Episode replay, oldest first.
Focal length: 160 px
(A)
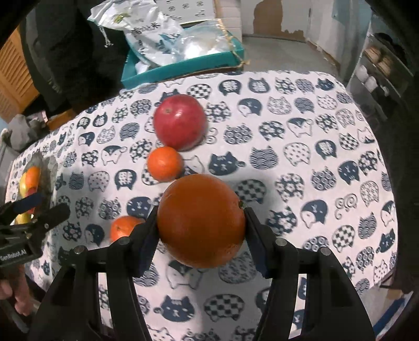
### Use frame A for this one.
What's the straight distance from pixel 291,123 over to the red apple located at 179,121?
17.0 cm.

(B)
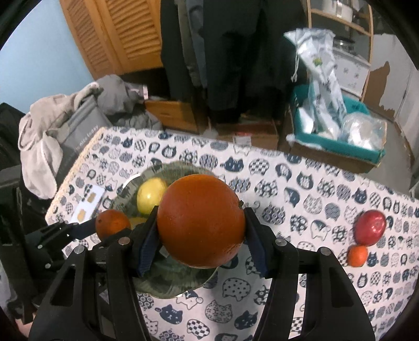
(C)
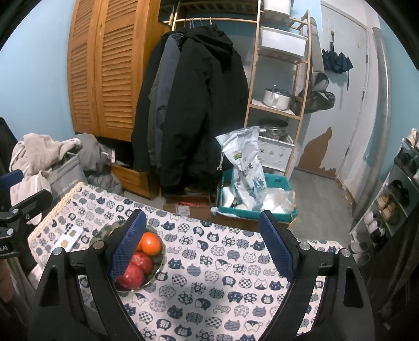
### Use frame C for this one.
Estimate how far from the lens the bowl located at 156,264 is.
36.9 cm.

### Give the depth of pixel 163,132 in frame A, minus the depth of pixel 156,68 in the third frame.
-41.2 cm.

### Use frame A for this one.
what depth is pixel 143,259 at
6.7 cm.

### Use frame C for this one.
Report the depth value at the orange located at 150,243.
37.3 cm.

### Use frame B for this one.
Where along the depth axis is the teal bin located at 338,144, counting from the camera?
32.5 cm.

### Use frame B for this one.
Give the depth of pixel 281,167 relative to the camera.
27.8 cm.

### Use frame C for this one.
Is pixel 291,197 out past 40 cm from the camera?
Yes.

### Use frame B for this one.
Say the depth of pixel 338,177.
24.3 cm.

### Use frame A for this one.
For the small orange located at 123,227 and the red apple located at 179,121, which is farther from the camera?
The red apple.

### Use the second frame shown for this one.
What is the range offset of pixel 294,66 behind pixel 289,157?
6.3 cm.

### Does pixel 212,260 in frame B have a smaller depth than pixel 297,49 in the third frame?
Yes.

